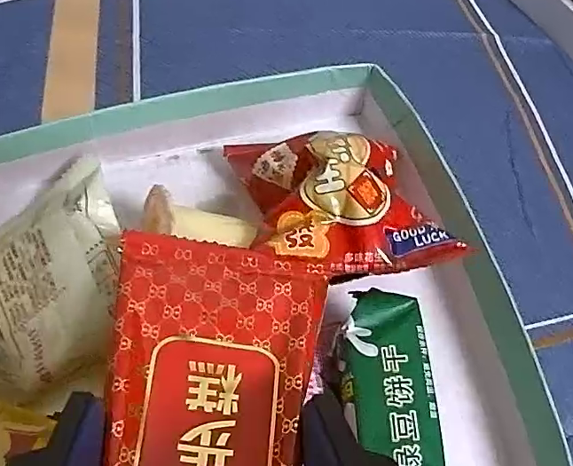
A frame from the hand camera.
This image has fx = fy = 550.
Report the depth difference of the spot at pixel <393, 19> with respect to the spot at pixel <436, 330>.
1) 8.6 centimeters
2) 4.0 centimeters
1
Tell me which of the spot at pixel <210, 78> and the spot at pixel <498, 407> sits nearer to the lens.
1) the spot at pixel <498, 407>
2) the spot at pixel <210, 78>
1
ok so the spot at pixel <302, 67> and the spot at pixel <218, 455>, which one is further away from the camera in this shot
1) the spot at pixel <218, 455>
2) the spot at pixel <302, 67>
2
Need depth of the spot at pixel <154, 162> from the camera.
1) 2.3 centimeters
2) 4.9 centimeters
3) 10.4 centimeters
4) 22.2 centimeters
4
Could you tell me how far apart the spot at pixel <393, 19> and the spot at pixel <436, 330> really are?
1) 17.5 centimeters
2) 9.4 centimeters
1
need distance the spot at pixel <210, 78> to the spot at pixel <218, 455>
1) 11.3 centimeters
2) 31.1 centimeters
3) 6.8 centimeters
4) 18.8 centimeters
4
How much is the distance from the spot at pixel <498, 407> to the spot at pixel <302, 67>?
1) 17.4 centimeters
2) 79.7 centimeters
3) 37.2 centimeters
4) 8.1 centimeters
1
